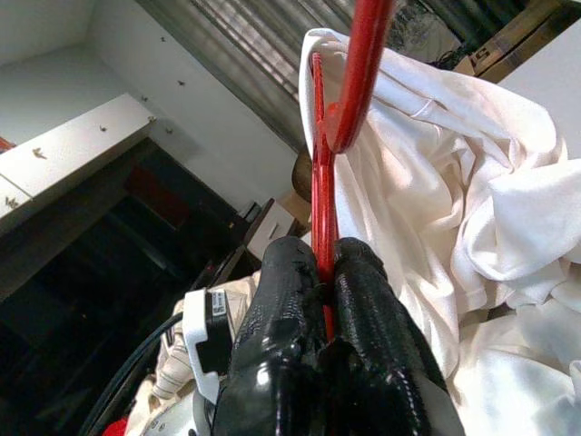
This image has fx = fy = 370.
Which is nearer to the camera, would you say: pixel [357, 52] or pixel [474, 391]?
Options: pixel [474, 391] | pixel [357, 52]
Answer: pixel [357, 52]
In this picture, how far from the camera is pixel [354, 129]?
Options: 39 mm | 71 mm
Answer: 71 mm
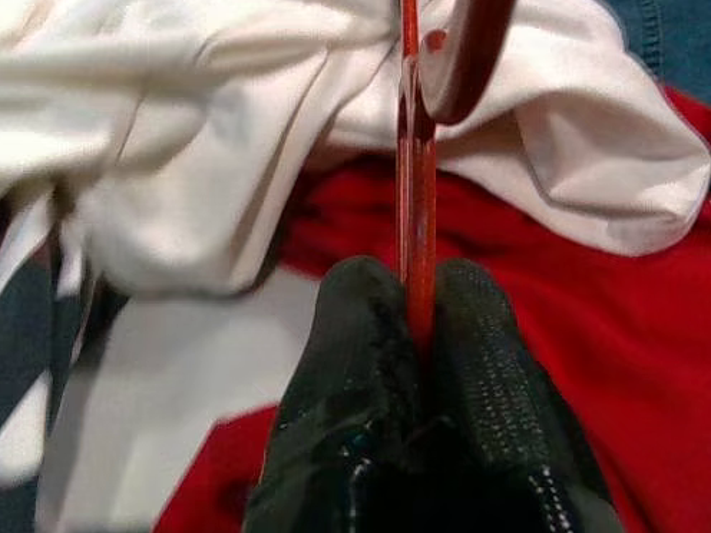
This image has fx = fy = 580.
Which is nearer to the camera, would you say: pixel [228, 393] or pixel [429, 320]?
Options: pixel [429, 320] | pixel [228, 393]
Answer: pixel [429, 320]
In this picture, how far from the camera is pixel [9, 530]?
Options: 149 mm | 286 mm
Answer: 149 mm
